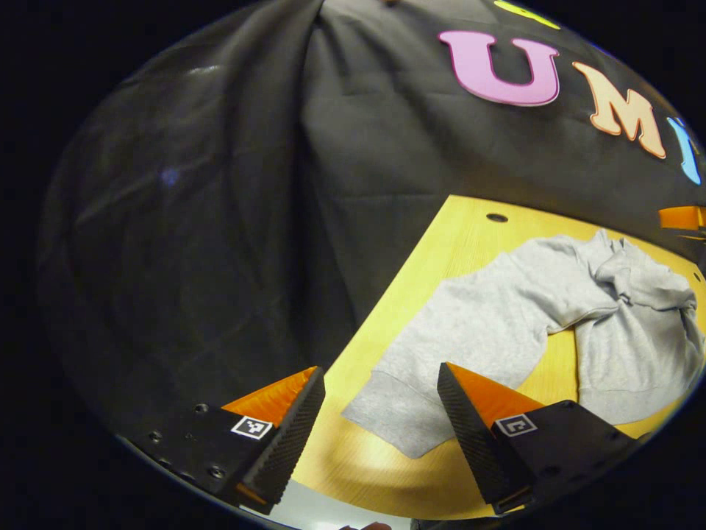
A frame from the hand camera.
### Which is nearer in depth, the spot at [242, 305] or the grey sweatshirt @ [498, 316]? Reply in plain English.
Comparing the spot at [242, 305] and the grey sweatshirt @ [498, 316], the smaller distance from the camera belongs to the grey sweatshirt @ [498, 316].

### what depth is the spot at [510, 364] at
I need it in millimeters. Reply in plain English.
The camera sees the spot at [510, 364] at a depth of 172 mm.

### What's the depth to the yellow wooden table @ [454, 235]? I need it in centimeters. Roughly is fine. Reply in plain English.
The yellow wooden table @ [454, 235] sits 40 cm from the camera.

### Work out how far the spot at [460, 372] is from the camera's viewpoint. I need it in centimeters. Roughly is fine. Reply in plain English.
The distance from the camera to the spot at [460, 372] is 11 cm.

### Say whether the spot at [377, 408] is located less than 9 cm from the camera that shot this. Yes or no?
No.

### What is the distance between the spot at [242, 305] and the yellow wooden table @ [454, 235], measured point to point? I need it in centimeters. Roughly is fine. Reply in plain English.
The segment joining the spot at [242, 305] and the yellow wooden table @ [454, 235] has a length of 44 cm.

